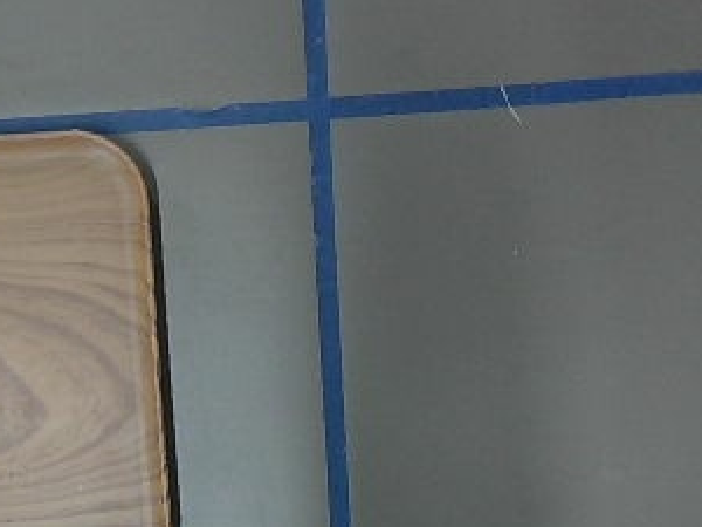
Prompt: distance camera the point at [658, 317]
Response: 0.532 meters

Prompt: Estimate the camera's range to the point at [80, 359].
Response: 0.506 meters

Prompt: What distance is the point at [434, 464] from the camera at?
Response: 0.522 meters

Prompt: How far away from the viewer does the point at [47, 415] sit?
Response: 0.505 meters

Prompt: I need to know: is the point at [548, 394] over 0.8 meters from the camera? (Y/N)
Response: N

Prompt: Give me the range from the camera to the point at [373, 263].
Response: 0.516 meters

Prompt: Would you say the point at [111, 137] lies more than 0.3 meters from where the camera is? (Y/N)
Response: Y

